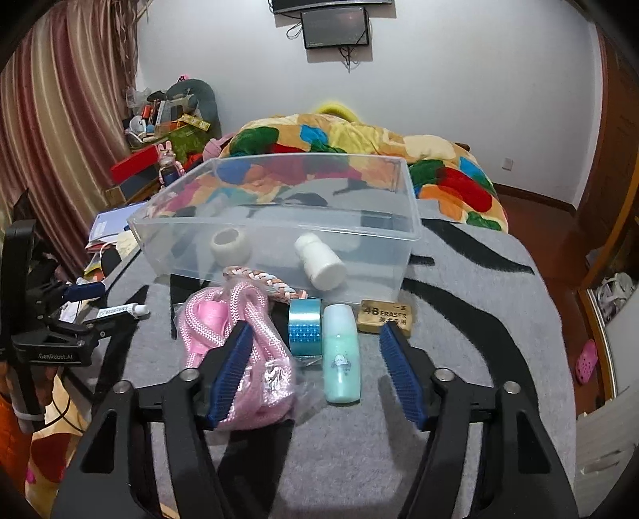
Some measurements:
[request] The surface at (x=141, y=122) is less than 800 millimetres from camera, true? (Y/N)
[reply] N.
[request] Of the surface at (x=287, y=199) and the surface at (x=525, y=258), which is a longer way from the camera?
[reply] The surface at (x=287, y=199).
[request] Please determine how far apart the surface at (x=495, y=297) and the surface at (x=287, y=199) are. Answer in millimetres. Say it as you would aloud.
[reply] Two hundred sixty-seven millimetres.
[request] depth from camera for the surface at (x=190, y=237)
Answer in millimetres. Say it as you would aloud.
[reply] One hundred eighty-six millimetres.
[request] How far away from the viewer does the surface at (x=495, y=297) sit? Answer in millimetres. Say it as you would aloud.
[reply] One hundred seventy-five millimetres.
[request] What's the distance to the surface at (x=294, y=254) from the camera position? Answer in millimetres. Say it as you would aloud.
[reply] One hundred seventy millimetres.
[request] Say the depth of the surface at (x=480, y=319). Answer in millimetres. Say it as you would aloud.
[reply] One hundred sixty-two millimetres.
